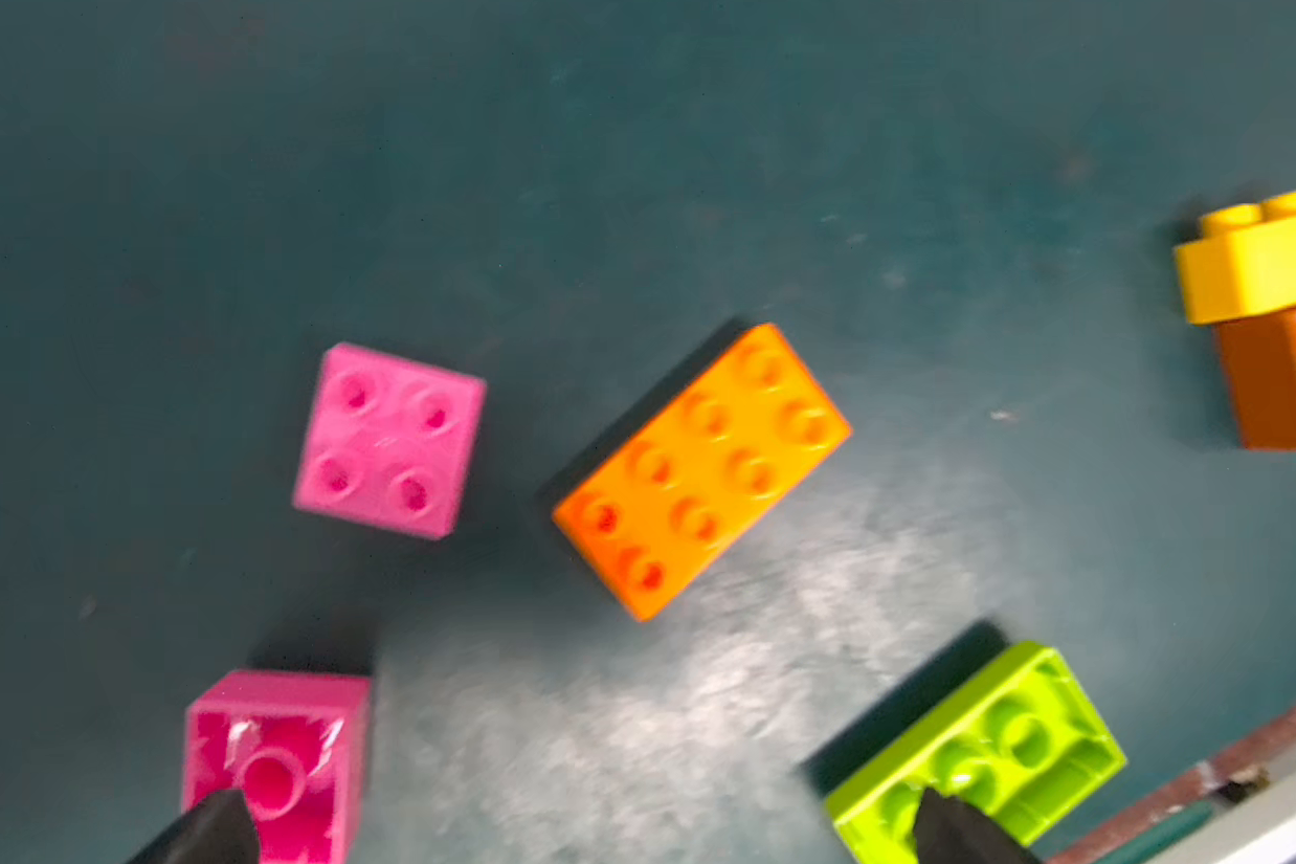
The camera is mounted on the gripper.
- If the pink brick at column 394, row 421 and the orange oblong brick at column 687, row 486 swapped places, which way would the orange oblong brick at column 687, row 486 have to move across the image, right or left?
- left
- Which arrow key, right or left, moves a cursor on this image from the pink brick at column 394, row 421 toward the orange oblong brick at column 687, row 486?
- right
